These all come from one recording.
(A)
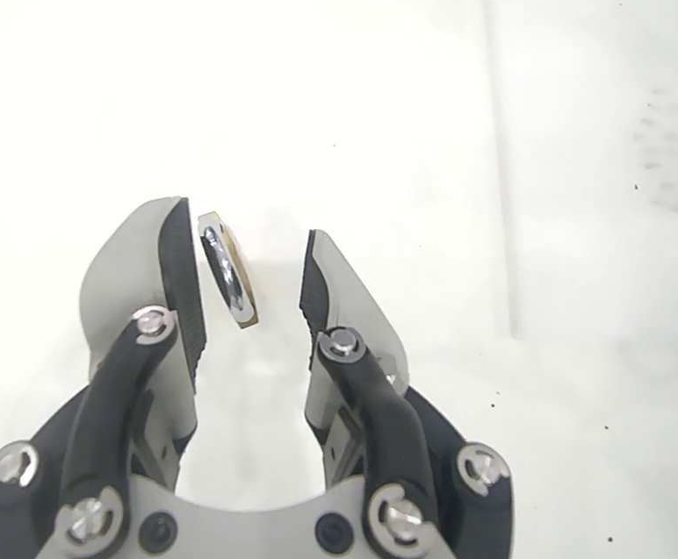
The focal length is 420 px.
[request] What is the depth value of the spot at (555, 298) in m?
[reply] The depth is 0.207 metres.
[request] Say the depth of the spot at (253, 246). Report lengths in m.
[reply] 0.181 metres from the camera.
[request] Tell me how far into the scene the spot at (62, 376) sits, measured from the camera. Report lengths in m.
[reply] Estimated at 0.165 metres.
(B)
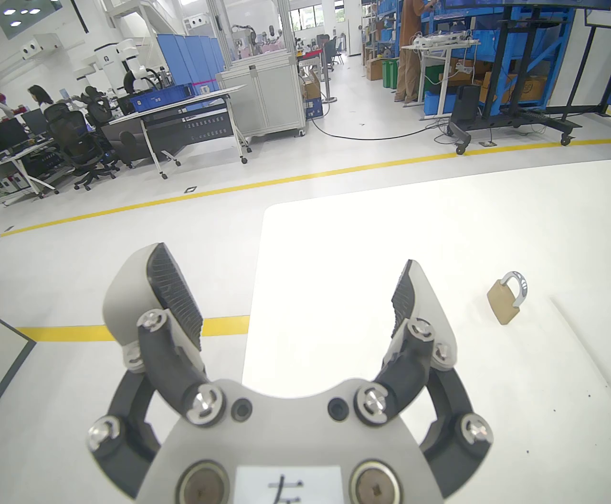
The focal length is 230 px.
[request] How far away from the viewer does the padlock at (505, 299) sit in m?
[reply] Around 0.256 metres.
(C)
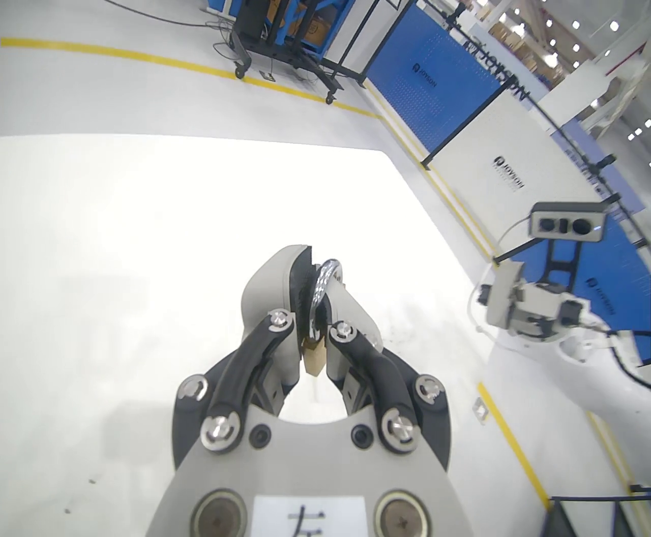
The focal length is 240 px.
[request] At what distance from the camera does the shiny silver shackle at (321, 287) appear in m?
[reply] It's 0.108 metres away.
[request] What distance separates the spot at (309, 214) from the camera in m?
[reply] Its depth is about 0.410 metres.
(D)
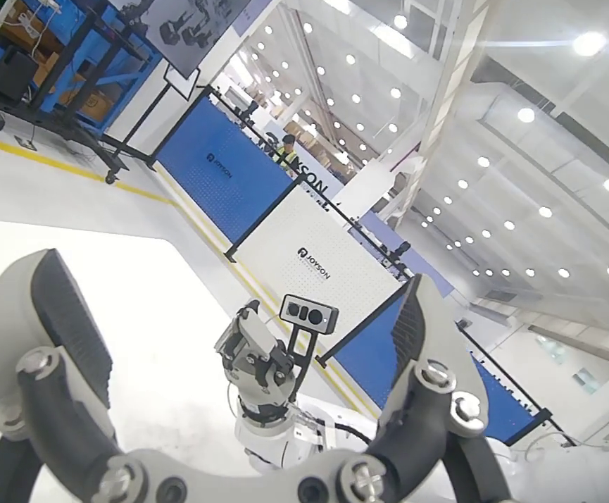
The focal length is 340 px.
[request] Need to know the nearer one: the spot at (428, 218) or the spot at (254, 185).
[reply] Should be the spot at (254, 185).
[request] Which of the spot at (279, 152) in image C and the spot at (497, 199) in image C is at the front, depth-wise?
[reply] It's the spot at (279, 152) in image C.
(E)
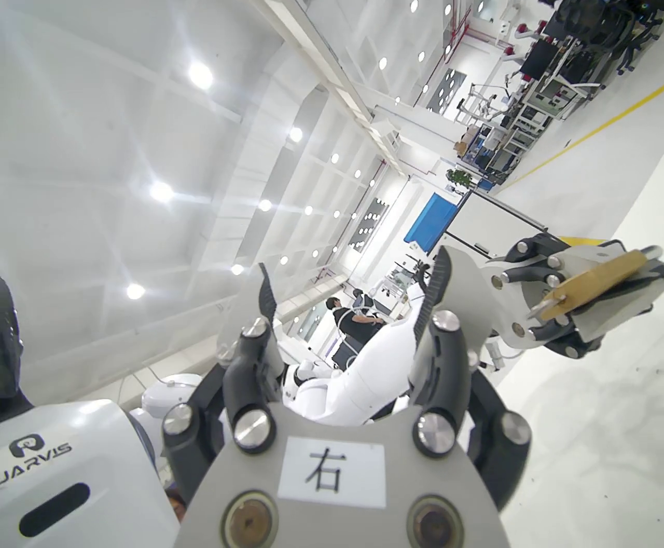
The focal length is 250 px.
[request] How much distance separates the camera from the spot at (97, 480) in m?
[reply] 0.256 metres.
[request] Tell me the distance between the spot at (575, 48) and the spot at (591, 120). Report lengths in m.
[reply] Approximately 1.255 metres.
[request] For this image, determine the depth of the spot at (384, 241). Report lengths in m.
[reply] Maybe 7.167 metres.
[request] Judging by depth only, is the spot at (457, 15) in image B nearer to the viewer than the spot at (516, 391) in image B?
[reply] no
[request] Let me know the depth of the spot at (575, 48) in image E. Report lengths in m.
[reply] Roughly 3.088 metres.
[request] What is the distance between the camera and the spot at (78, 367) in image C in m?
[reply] 0.184 metres or so.
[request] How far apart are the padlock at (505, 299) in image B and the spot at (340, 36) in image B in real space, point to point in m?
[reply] Straight line: 8.200 metres.
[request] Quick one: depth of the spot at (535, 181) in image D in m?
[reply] Roughly 5.540 metres from the viewpoint.
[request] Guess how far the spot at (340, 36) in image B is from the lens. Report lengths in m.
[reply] I'd say 5.871 metres.
